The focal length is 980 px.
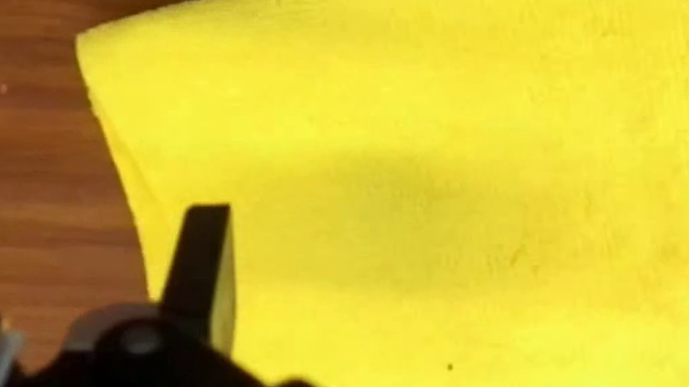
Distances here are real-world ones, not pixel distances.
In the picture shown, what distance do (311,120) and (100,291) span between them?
86mm

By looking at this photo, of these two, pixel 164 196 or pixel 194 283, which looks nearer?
pixel 194 283

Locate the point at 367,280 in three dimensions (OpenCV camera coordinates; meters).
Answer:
(0.006, 0.023, 0.265)

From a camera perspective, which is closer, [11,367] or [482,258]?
[11,367]

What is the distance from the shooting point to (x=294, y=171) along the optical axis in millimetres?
251

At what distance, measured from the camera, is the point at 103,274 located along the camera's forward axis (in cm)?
28.1

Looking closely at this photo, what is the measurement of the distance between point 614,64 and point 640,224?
1.75 inches

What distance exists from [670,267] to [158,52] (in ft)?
0.469

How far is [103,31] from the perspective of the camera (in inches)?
9.38

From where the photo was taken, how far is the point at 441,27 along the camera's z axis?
0.768 feet

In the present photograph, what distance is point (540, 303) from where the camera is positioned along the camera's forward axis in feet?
0.872

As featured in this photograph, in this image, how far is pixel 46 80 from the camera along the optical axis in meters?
0.254

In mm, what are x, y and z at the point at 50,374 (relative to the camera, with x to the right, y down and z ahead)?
(-35, 21, 117)

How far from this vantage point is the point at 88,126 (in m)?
0.260

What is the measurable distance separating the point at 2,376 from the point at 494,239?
6.66 inches

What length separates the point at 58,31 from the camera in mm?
248

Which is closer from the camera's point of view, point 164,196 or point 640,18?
point 640,18

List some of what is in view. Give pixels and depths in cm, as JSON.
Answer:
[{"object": "yellow towel", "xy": [439, 180], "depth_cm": 25.1}]
